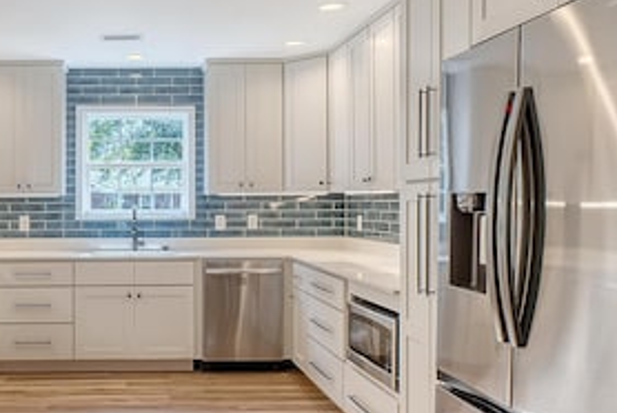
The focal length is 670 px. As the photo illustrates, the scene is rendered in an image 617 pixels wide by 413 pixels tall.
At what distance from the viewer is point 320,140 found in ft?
17.5

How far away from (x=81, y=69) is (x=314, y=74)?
1.93 metres

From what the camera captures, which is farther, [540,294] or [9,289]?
[9,289]

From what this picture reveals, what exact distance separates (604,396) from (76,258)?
3.88 metres

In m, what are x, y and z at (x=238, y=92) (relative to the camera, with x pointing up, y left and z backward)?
(0.90, 0.57, -5.35)

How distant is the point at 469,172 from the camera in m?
2.25

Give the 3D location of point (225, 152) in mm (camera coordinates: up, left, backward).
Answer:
(432, 679, -5353)

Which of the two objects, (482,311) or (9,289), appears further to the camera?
(9,289)

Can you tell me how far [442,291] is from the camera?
241cm

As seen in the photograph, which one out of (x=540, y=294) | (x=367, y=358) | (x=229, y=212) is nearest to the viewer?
(x=540, y=294)

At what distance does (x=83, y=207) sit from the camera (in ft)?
17.7

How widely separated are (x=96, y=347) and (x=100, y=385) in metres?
0.37

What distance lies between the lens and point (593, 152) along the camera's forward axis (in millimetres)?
1723

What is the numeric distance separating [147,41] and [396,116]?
1791 millimetres

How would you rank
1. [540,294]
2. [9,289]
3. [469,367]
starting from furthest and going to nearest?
[9,289] > [469,367] > [540,294]

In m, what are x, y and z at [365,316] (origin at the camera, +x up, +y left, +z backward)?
(-0.57, -0.26, -3.60)

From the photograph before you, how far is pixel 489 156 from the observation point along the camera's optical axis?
6.95 feet

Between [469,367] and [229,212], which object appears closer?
[469,367]

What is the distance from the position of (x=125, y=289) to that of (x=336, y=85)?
2.16m

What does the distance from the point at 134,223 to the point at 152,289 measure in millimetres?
719

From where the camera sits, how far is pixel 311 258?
501cm

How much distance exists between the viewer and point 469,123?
2257mm

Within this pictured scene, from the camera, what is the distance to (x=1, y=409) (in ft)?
12.5
